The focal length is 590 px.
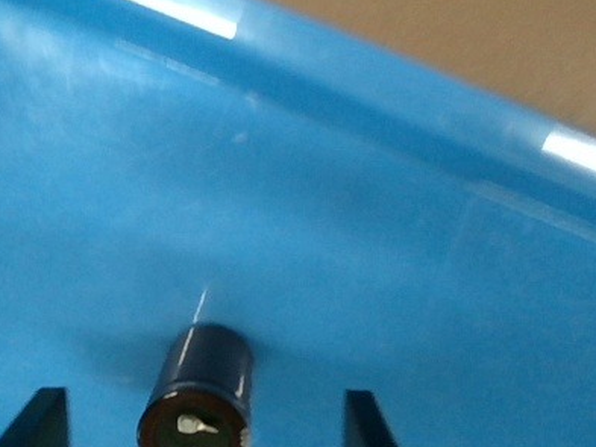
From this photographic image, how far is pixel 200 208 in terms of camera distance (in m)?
0.188

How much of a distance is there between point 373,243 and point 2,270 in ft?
0.406

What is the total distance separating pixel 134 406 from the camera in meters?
0.202

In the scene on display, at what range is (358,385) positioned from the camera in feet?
0.669

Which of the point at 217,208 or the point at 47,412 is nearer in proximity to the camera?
the point at 47,412

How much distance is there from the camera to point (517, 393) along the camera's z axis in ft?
0.679

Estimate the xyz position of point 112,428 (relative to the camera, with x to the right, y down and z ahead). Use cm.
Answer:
(-6.6, 7.3, 20.4)

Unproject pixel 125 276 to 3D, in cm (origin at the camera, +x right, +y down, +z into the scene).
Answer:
(-5.8, 1.8, 19.2)

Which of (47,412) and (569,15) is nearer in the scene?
(47,412)

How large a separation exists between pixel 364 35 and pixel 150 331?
4.64 inches

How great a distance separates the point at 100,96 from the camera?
0.584 feet

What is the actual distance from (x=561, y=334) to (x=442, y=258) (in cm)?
4.8

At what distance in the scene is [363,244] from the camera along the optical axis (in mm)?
193

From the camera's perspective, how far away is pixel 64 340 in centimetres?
19.6

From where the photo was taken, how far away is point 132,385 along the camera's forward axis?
200 mm

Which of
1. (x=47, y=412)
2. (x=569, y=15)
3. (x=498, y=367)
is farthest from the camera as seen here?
(x=498, y=367)

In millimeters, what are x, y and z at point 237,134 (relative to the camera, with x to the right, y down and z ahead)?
(-19, -28, 183)

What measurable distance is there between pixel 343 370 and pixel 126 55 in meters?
0.125

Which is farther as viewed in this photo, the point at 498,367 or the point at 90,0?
the point at 498,367

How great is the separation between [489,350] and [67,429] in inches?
5.31

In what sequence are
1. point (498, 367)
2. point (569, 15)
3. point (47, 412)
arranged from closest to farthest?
point (47, 412), point (569, 15), point (498, 367)

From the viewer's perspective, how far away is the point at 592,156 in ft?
0.518

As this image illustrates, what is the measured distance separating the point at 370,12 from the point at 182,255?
0.096 meters
